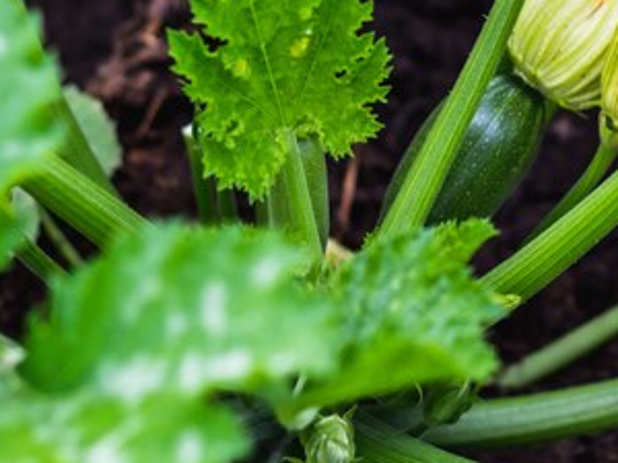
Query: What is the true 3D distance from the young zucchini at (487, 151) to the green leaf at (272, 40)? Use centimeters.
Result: 13.5 centimeters
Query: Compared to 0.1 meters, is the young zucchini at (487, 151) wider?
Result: No
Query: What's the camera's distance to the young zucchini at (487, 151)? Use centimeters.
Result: 89.4 centimeters
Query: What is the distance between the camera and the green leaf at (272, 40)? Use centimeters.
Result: 78.4 centimeters
